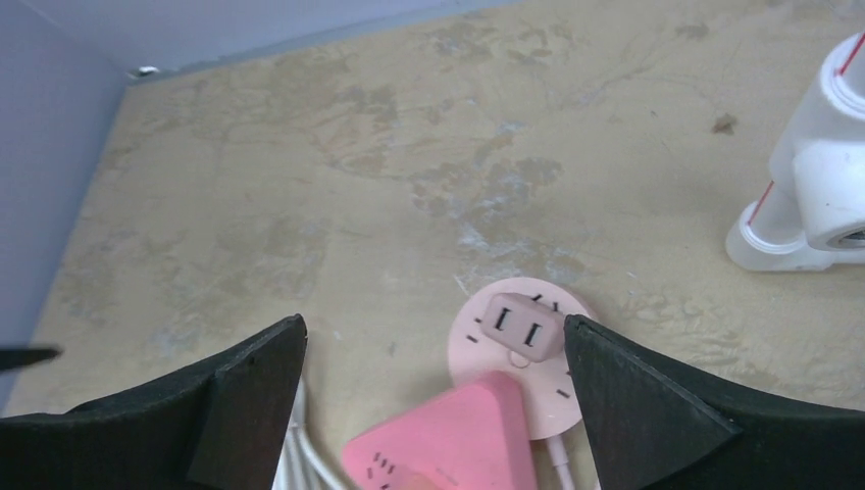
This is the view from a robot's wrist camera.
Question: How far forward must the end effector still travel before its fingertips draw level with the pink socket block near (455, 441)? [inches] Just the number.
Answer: 0.5

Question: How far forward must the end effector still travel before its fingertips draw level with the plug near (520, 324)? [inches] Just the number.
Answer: 2.0

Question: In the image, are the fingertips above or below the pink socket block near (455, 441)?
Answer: above

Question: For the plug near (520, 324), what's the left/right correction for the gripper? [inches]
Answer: right 1.7

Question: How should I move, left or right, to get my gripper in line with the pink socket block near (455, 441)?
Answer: right

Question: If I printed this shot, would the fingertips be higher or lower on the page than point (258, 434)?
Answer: higher

